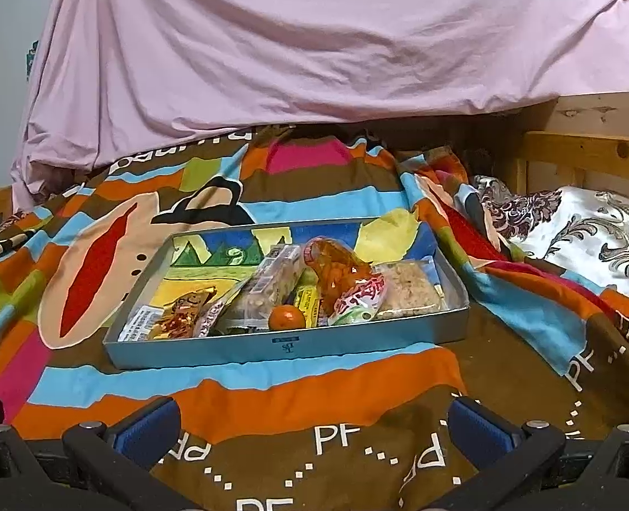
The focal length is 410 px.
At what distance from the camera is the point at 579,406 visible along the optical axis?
0.718 feet

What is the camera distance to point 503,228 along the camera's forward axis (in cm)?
54.5

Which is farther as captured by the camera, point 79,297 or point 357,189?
point 357,189

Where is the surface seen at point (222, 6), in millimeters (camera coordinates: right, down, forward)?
(-200, -558, 789)

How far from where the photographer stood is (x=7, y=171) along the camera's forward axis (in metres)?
1.096

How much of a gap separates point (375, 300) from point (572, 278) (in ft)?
0.619

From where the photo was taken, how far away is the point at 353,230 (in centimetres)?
58.0

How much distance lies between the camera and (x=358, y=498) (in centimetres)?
19.6

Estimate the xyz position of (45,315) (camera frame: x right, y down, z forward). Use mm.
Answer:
(-332, 66, 431)

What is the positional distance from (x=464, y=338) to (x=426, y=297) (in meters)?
0.055

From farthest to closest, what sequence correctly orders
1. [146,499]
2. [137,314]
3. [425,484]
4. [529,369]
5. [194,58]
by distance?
[194,58] > [137,314] > [529,369] > [425,484] > [146,499]

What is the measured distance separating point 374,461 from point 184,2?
101.1 centimetres

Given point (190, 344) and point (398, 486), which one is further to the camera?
point (190, 344)

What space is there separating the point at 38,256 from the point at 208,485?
0.515 metres

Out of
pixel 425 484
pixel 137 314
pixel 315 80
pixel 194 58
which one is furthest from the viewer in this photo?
pixel 194 58

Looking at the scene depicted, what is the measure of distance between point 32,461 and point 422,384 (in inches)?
10.44

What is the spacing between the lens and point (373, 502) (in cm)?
19.0

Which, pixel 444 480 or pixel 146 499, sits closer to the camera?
pixel 146 499

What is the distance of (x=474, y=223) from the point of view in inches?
21.60

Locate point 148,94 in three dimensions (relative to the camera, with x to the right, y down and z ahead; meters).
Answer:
(-0.373, -0.373, 0.842)

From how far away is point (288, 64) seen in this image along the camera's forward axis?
761 millimetres

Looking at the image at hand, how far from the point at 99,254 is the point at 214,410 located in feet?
1.204

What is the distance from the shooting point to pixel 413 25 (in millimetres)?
662
